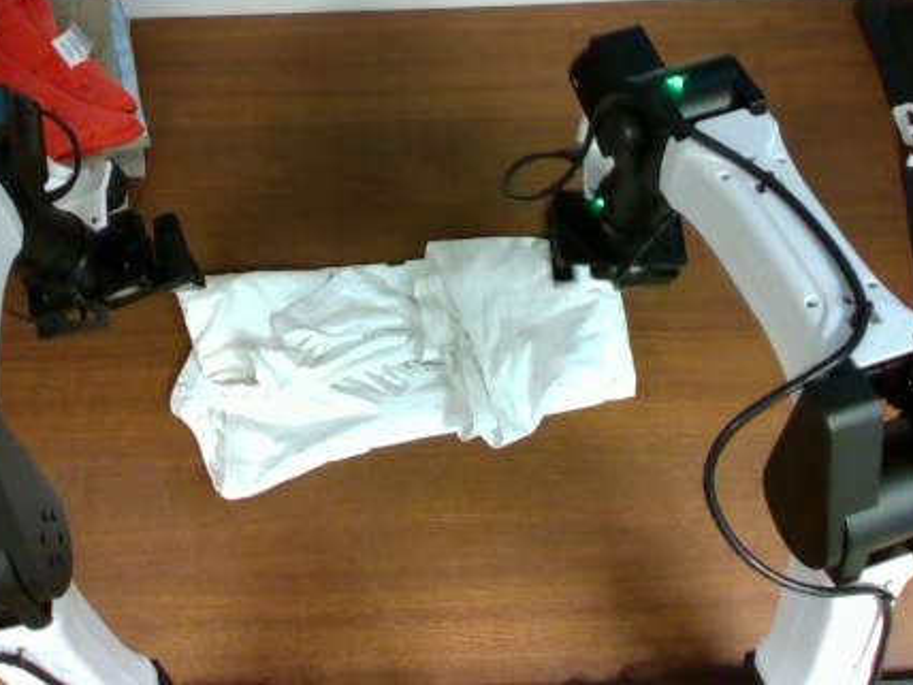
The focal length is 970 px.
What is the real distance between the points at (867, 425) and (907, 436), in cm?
7.1
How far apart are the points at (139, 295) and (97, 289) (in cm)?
3.2
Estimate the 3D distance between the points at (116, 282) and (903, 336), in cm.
54.8
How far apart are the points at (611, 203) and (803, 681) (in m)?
0.348
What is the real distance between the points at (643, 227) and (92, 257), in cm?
41.1
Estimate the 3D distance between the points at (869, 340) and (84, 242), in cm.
53.7
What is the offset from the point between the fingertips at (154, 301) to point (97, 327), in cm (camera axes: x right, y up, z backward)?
-4.6, -2.2, 1.4
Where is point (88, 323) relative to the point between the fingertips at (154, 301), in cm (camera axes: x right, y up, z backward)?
-5.0, -1.8, 2.3
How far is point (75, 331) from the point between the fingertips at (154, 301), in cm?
7.4
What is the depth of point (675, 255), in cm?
75.8
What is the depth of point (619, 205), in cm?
69.9
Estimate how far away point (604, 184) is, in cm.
72.2
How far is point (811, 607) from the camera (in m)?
0.589
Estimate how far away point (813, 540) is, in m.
0.513
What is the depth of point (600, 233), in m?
0.738
